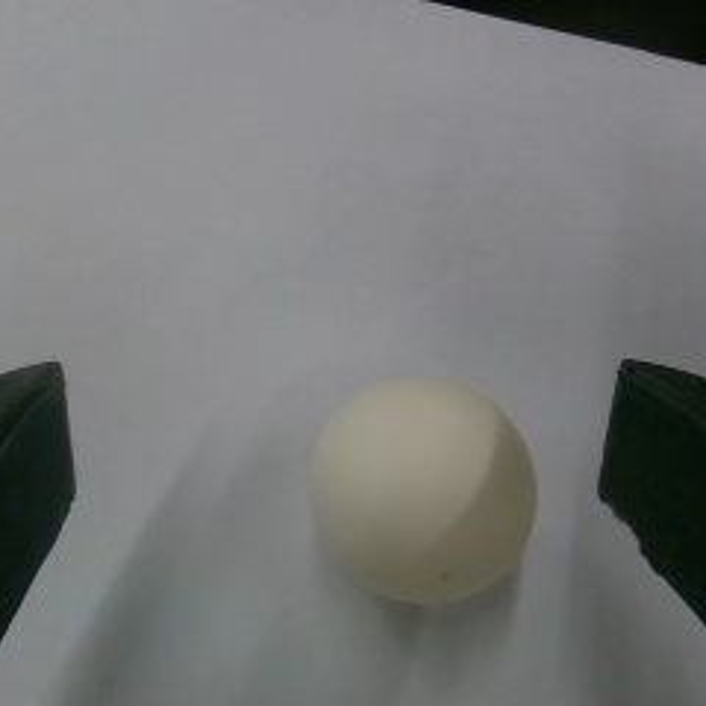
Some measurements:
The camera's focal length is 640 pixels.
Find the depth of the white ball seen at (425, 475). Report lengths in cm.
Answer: 10.1 cm
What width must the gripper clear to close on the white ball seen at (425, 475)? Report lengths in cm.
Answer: 3.8 cm
